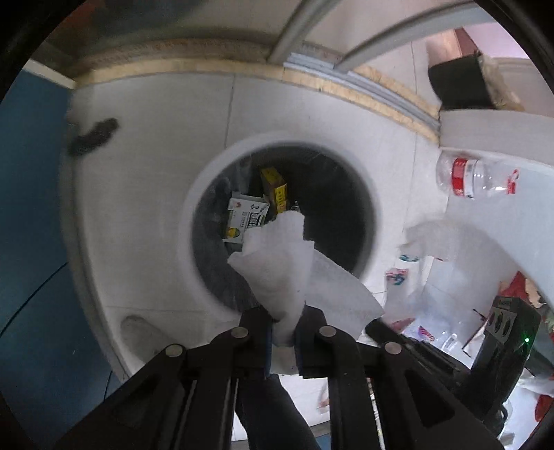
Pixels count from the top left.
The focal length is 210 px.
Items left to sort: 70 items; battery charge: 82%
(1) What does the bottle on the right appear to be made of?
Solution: It appears to be made of clear plastic.
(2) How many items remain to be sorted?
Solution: 70 items
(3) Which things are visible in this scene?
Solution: The scene shows a round container holding small packages, a crumpled white item at the gripper, a bottle with a red label, and a pale tiled floor.
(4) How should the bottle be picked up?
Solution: It should be grasped gently around its body so that it is not crushed.
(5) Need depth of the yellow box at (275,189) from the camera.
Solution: 12 inches.
